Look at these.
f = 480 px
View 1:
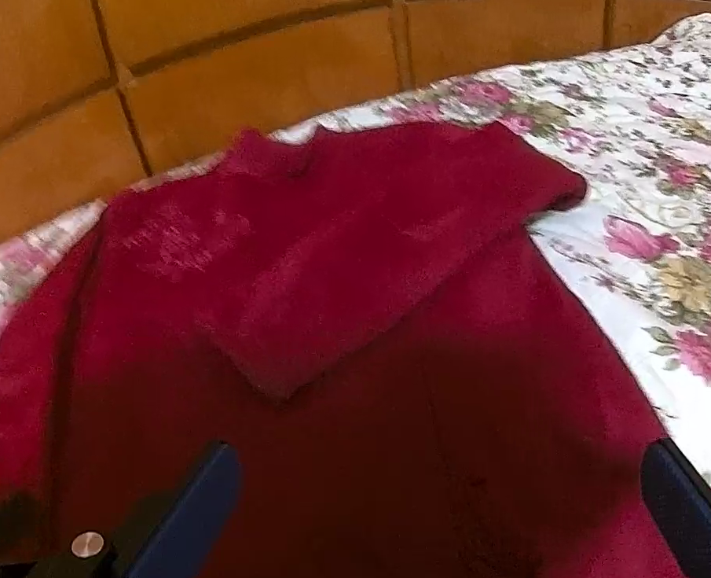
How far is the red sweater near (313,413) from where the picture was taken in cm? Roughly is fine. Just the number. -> 25
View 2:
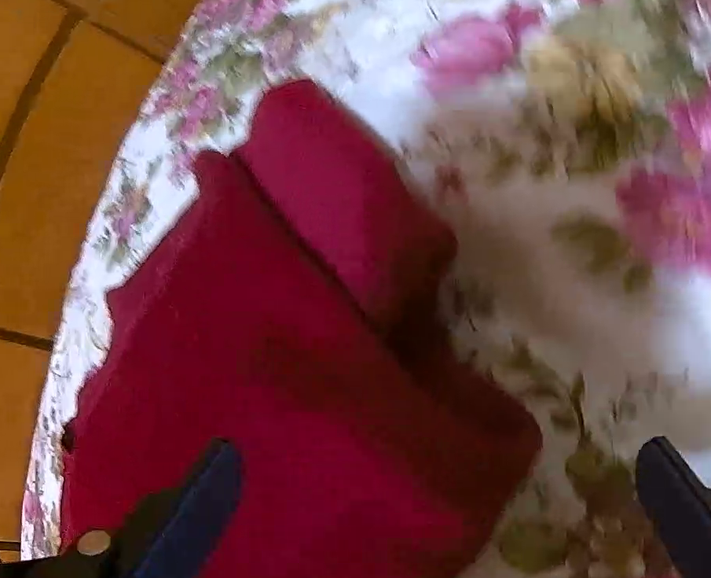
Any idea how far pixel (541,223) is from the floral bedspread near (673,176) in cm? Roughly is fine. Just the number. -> 5
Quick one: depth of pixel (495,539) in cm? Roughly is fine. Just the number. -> 13
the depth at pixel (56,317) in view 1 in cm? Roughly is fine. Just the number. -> 35
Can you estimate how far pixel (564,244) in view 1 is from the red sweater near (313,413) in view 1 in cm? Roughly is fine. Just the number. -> 22
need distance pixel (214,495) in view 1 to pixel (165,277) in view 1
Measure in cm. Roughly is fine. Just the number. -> 30
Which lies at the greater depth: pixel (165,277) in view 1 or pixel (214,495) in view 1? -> pixel (165,277) in view 1
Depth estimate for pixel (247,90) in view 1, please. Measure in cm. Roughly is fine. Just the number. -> 60
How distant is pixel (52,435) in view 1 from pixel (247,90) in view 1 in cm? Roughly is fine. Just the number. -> 50
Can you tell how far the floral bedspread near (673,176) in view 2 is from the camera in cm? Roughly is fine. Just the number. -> 12
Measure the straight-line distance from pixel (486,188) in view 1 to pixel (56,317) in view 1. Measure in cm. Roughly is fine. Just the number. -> 37
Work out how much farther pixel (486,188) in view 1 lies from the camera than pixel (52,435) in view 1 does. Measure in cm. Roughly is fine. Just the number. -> 10
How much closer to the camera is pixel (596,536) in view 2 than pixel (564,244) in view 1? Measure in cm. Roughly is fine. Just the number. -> 22
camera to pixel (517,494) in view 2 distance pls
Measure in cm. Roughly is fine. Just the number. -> 13
